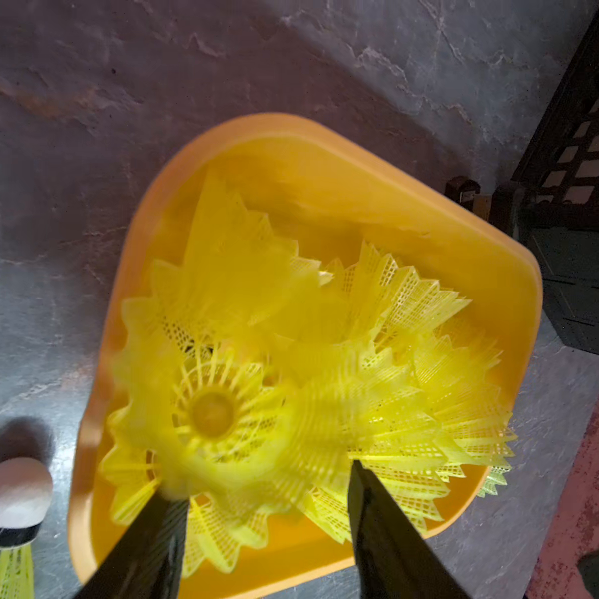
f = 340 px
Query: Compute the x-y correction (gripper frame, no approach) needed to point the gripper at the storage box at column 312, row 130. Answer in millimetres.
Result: Right 13 millimetres; up 84 millimetres.
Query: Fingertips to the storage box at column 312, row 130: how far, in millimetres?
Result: Approximately 98 millimetres.
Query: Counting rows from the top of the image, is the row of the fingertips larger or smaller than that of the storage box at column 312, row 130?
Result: Larger.
